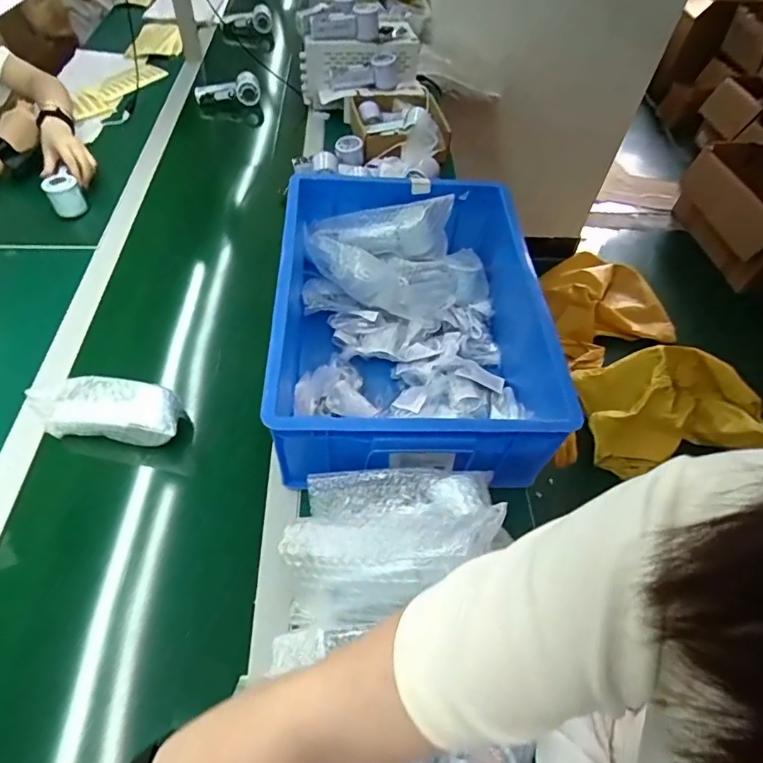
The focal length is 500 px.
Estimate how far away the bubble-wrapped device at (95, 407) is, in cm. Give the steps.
Edge pixels: (26, 399), (183, 415)
Physical size: about 20.6 cm
Size in pixels = sqrt((183 - 26)^2 + (415 - 399)^2) = 158 px
Depth = focal length * physical size / size in pixels = 500 * 20.6 / 158 = 65.2 cm
